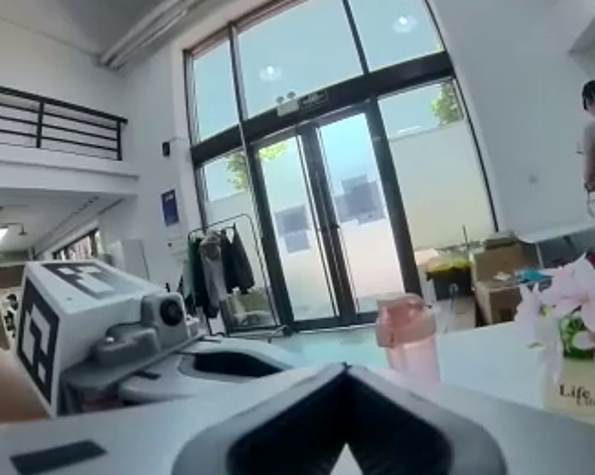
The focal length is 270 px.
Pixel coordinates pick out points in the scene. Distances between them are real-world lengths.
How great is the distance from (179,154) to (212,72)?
130.2 cm

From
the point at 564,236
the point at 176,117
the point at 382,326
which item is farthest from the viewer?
the point at 176,117

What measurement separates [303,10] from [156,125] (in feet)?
8.513

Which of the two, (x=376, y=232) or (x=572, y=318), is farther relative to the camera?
(x=376, y=232)

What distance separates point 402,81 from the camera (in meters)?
2.549

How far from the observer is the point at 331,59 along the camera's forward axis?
2901 millimetres

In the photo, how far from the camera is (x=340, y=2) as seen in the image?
2.793 meters

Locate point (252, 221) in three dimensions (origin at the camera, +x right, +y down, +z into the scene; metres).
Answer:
(-0.555, -0.190, 3.454)

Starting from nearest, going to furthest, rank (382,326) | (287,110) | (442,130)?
(382,326) < (442,130) < (287,110)

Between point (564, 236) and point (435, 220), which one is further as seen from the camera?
point (435, 220)

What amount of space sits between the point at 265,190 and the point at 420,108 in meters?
2.040

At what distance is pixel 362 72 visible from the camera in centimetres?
274.9

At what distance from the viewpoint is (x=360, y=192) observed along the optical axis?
2917mm

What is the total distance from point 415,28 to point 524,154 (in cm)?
186.4

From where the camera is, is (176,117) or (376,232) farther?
(176,117)

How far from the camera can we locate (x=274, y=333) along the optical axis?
338.4cm

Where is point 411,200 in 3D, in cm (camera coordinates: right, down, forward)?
(116.7, -39.3, 266.8)

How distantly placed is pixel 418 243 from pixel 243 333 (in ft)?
8.290

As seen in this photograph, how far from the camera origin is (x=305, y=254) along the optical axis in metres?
3.245

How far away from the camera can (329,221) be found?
10.135 ft

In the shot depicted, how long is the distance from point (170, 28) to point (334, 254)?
4.183 m

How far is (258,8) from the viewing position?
3.255 m

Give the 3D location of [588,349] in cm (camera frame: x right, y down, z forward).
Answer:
(30.8, 12.8, 18.5)
